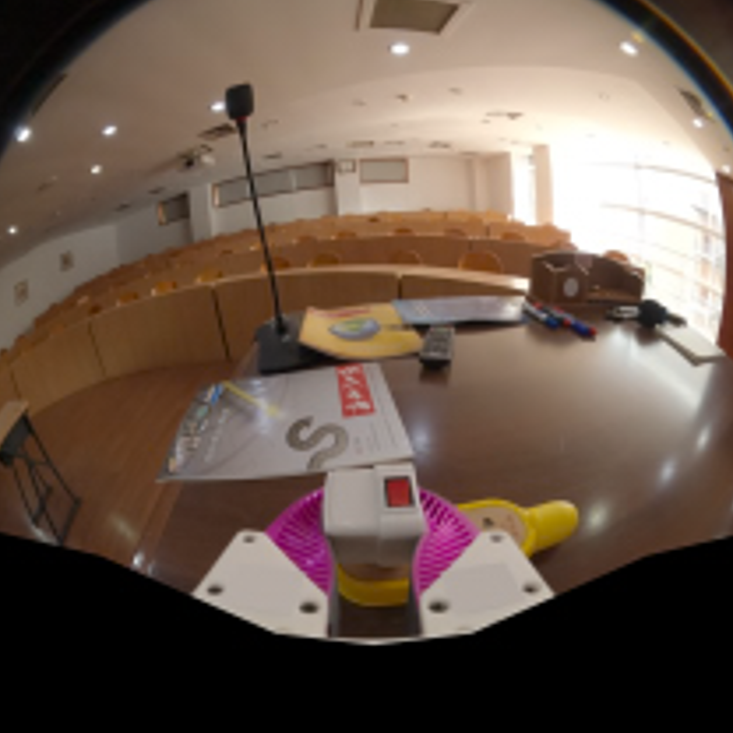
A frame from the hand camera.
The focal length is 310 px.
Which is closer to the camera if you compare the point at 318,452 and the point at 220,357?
point at 318,452
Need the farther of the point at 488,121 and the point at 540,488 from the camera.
point at 488,121
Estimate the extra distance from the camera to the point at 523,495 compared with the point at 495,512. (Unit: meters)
0.047
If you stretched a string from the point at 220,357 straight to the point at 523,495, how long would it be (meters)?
2.934
